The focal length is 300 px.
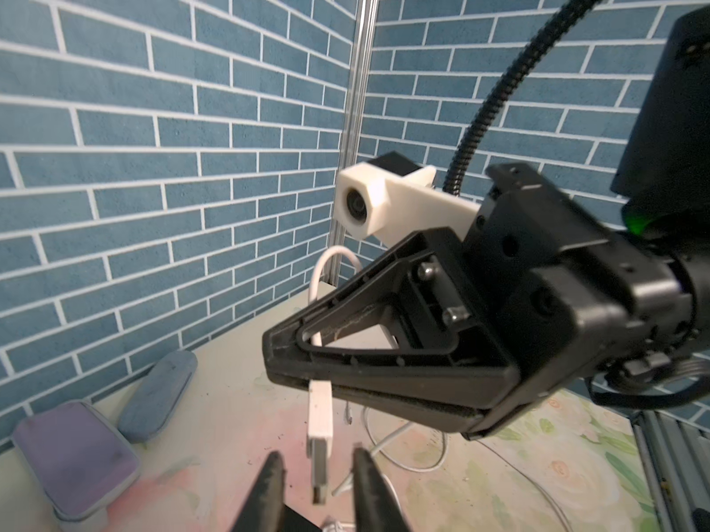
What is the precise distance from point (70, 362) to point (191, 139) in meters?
0.34

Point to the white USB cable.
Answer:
(321,414)

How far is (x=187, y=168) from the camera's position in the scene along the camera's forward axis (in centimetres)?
43.6

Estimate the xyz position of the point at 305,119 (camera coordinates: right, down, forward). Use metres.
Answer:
(-0.110, -0.288, 0.640)

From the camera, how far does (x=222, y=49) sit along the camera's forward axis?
0.44m

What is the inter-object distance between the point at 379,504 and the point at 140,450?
435 mm

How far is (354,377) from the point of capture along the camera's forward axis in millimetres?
115

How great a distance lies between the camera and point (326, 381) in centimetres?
11.5

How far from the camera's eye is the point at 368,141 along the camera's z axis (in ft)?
2.52

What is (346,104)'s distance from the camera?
74.6cm

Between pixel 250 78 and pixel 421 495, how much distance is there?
25.03 inches

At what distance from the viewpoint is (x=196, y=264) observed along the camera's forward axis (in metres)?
0.49

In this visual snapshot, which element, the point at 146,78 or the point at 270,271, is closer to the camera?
the point at 146,78

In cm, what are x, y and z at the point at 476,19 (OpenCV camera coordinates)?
(21.9, -42.8, 61.8)

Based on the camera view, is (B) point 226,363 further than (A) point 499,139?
No

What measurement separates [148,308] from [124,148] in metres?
0.22

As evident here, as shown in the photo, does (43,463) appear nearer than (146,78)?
Yes

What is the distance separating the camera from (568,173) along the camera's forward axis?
60.8 centimetres
